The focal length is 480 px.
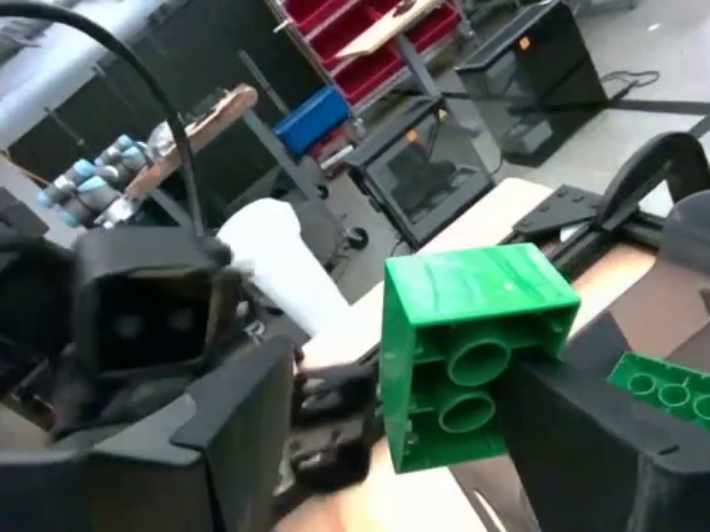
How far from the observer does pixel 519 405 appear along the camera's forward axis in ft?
0.295

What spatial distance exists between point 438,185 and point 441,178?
1.39 inches

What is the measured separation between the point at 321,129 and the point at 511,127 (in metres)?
1.685

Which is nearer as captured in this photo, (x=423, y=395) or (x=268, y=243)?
(x=423, y=395)

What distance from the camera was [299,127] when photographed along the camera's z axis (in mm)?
3487

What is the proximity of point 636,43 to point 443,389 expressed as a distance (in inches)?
115.77

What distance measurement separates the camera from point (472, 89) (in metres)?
2.211

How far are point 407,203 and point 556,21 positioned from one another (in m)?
0.994

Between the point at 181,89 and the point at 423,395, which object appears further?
the point at 181,89

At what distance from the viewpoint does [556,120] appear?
2.177 metres

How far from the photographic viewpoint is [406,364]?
88mm

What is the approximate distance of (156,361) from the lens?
182 millimetres

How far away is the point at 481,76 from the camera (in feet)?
6.817

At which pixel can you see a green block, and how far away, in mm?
(469, 355), 92 mm

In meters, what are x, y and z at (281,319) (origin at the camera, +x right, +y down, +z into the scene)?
(-0.381, 0.281, 2.498)

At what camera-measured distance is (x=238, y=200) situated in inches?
135.97

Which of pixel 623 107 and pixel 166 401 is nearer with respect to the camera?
pixel 166 401

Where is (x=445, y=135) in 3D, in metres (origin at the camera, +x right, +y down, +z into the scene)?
(0.398, -0.573, 2.108)
